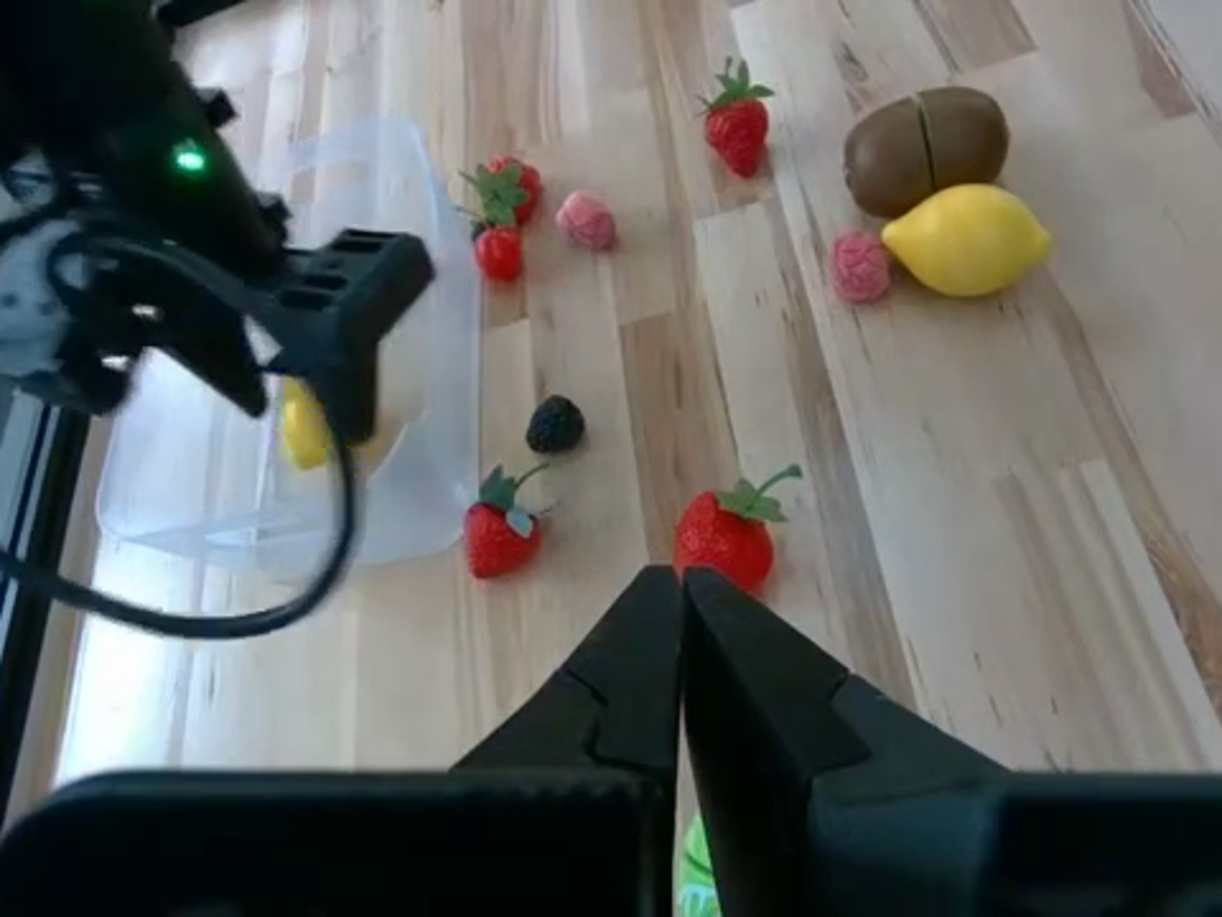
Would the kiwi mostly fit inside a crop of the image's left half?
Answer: no
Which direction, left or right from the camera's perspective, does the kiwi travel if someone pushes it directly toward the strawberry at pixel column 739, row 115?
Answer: left
